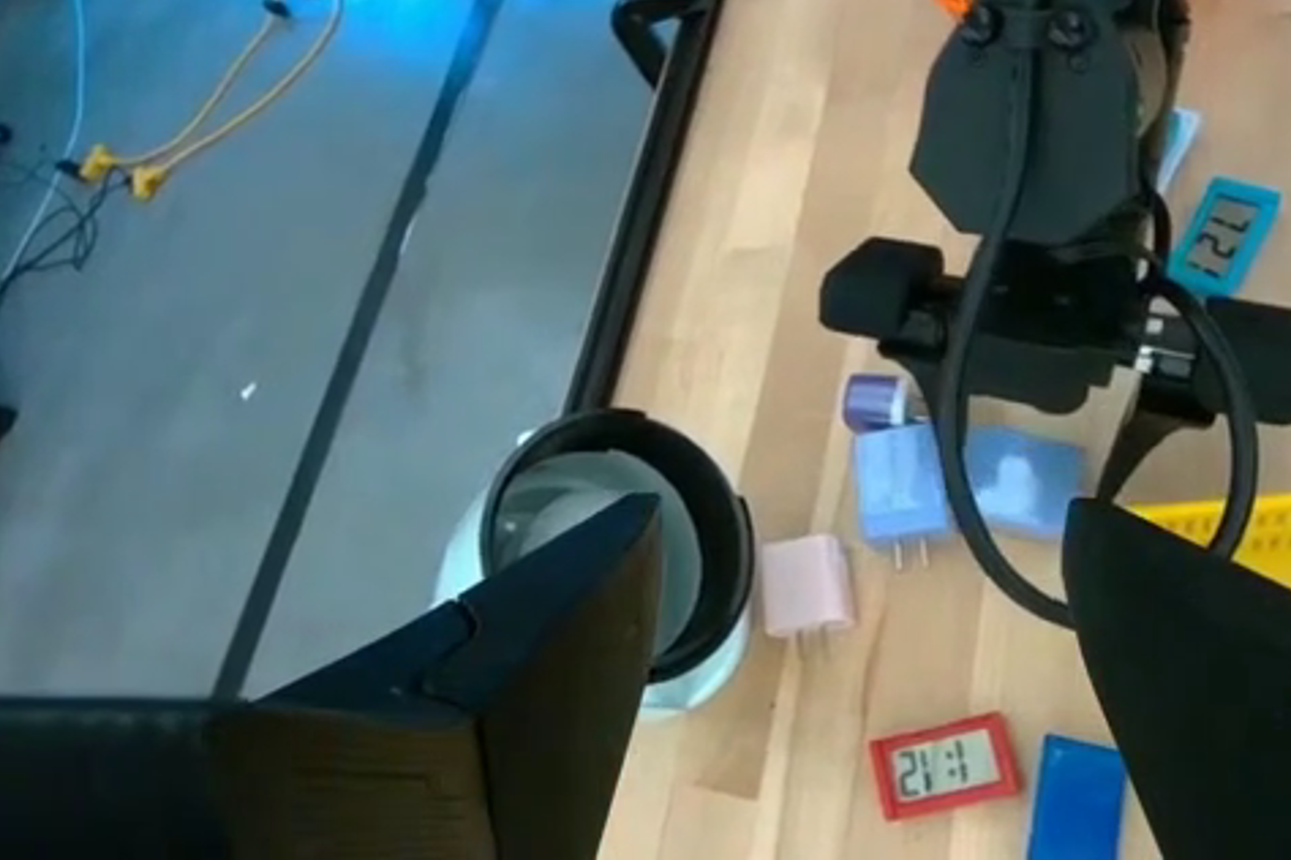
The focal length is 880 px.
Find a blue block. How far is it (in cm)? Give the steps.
Location: (1082, 776)
Edge pixels: (1036, 796), (1120, 806)
Span in pixels = sqrt((1120 - 1036)^2 + (806 - 796)^2) = 85 px
Real span ≈ 3.4 cm
Depth = focal length * real span / span in pixels = 880 * 3.4 / 85 = 35.2 cm
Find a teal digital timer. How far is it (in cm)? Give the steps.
Location: (1216, 251)
Edge pixels: (1191, 219), (1256, 253)
Span in pixels = sqrt((1256 - 1191)^2 + (253 - 219)^2) = 73 px
Real span ≈ 3.6 cm
Depth = focal length * real span / span in pixels = 880 * 3.6 / 73 = 43.4 cm
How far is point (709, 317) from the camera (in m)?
0.554
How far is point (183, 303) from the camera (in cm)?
216.8
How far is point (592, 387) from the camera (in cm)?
54.8
